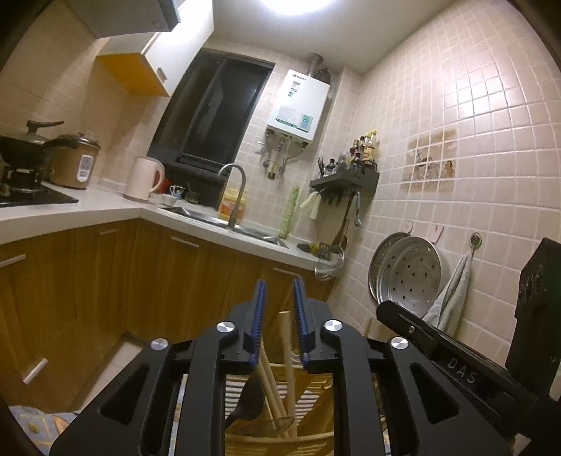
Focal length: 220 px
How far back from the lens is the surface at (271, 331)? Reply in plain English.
Estimated at 107 centimeters.
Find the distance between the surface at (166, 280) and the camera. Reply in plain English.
That's 94 centimeters.
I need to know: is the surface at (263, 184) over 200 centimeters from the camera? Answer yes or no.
No.
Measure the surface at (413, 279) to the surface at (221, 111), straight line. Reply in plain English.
Just about 167 centimeters.
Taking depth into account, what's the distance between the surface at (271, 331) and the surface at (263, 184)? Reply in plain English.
It's about 100 centimeters.
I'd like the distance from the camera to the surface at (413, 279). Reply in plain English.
The surface at (413, 279) sits about 59 centimeters away.
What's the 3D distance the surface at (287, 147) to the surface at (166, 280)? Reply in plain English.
I'd say 118 centimeters.
